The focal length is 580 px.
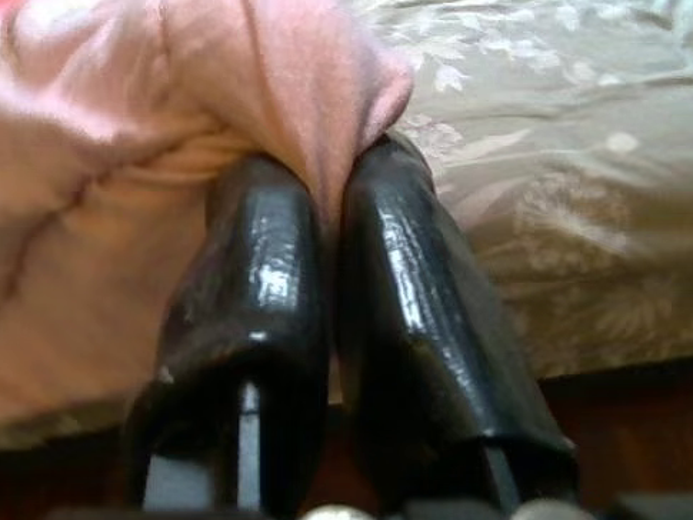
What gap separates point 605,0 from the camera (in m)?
0.532

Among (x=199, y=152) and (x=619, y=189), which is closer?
(x=199, y=152)

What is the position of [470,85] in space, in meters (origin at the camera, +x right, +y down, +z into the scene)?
(0.100, -0.143, 0.472)

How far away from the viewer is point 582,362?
566mm

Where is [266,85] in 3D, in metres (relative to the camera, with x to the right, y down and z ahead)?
(-0.011, -0.024, 0.077)

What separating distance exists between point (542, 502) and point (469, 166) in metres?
0.379

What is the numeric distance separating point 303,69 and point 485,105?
16.26 inches

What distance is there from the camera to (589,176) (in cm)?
43.7

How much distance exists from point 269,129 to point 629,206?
1.379ft

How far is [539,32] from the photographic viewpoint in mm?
508

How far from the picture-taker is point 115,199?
10.0cm

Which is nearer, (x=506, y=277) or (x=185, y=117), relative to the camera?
(x=185, y=117)

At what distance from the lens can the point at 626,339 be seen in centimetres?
54.0

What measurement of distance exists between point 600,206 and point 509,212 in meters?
0.070

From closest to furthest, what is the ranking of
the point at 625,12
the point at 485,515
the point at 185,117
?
the point at 485,515 < the point at 185,117 < the point at 625,12

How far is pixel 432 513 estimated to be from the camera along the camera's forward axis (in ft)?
0.204

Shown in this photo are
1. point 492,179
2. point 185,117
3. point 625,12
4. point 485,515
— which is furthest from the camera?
point 625,12

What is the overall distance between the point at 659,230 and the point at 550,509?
0.433 metres

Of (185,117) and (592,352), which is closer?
(185,117)

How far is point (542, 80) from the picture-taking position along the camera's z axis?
478mm

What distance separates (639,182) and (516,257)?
0.108 meters

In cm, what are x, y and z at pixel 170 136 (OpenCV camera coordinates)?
(-2.9, -2.0, 9.1)

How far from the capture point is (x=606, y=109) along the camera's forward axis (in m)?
0.465
